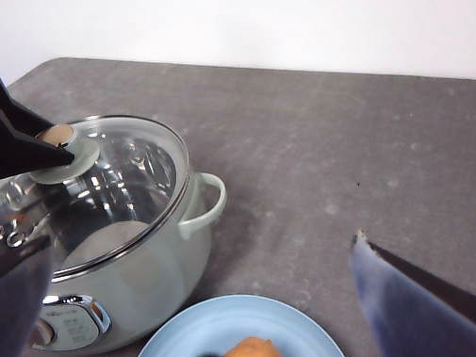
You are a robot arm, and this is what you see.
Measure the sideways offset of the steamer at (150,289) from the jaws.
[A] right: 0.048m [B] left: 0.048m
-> B
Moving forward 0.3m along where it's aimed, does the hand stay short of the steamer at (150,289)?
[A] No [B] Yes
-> A
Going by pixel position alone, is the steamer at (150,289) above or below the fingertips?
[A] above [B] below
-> B
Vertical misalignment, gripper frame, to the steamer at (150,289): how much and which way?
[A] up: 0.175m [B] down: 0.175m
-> B
